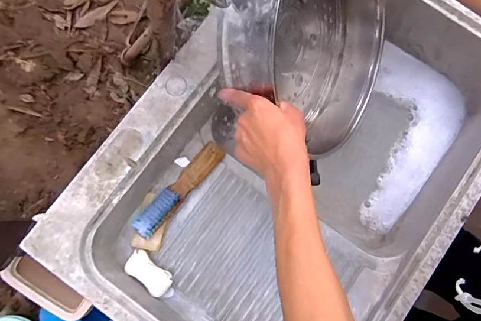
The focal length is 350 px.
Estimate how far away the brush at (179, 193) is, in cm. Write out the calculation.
Opposite edges: (218, 145), (135, 235)
True size parallel to the image plane ≈ 22.7 cm
Size in pixels = √((218 − 135)² + (235 − 145)²) = 122 px
Depth = focal length × true size / size in pixels = 350 × 22.7 / 122 = 65.1 cm
